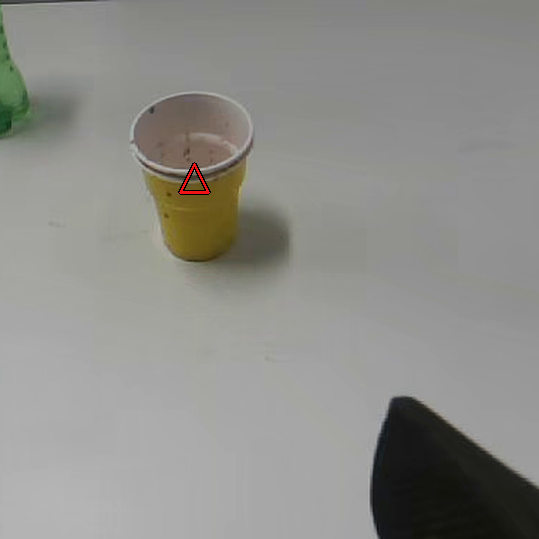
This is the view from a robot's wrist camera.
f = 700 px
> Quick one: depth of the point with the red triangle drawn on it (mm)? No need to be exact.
374 mm
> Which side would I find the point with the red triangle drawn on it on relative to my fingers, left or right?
right
